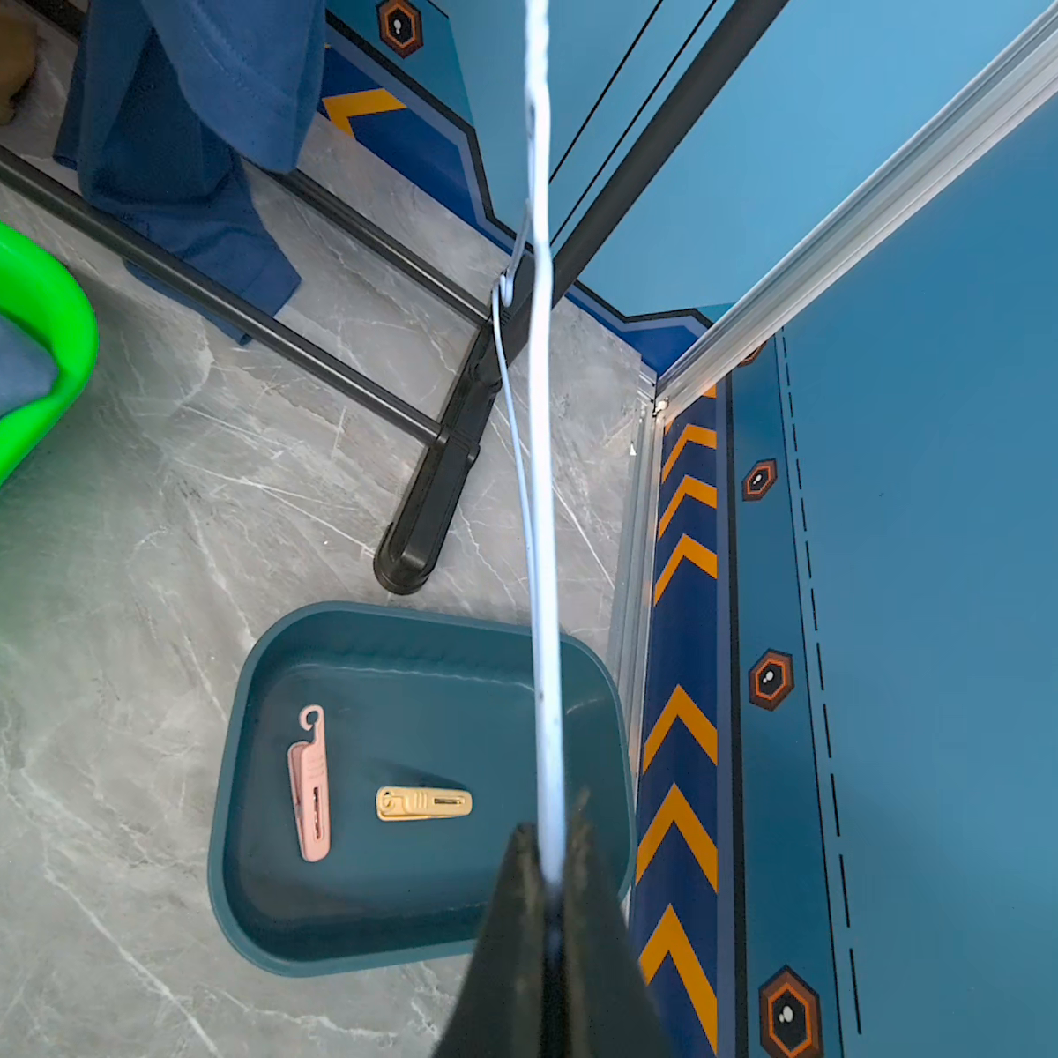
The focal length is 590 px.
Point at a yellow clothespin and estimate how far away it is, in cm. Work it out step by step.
Pixel: (423, 802)
Edge pixels: (376, 804), (473, 804)
Size in pixels = 473 - 376 = 97 px
Actual size ~ 5.9 cm
Distance from the camera = focal length * actual size / size in pixels = 590 * 5.9 / 97 = 35.9 cm
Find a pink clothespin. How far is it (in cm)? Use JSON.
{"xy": [311, 789], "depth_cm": 32.7}
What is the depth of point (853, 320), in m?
0.57
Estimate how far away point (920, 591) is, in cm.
39.4
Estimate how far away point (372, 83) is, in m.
0.60
